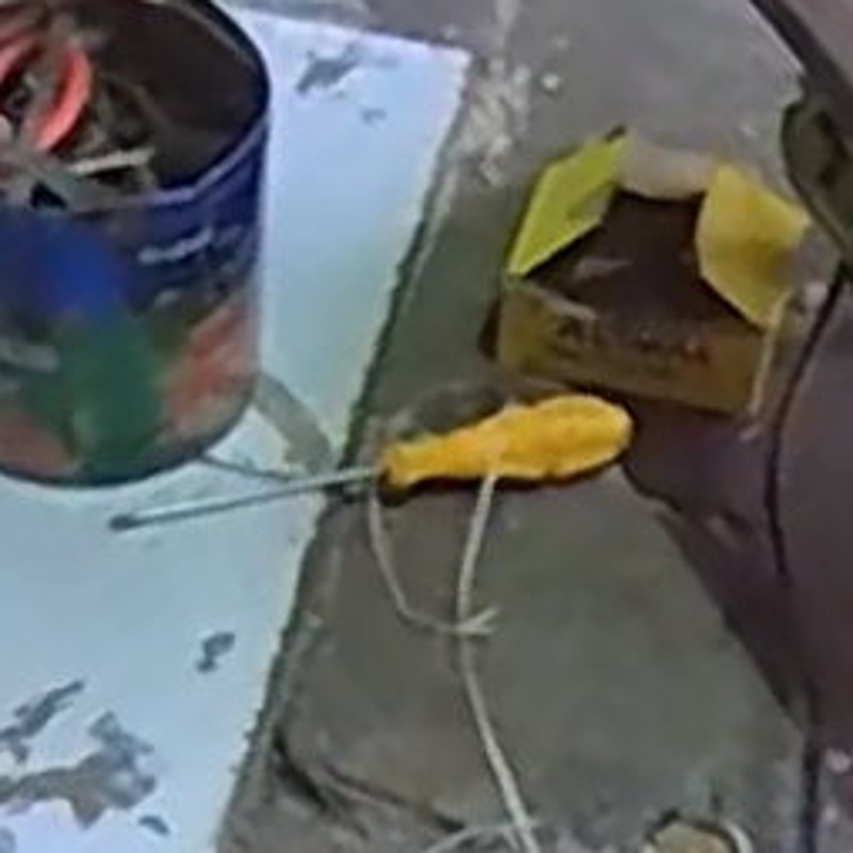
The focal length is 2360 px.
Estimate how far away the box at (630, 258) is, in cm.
103.1
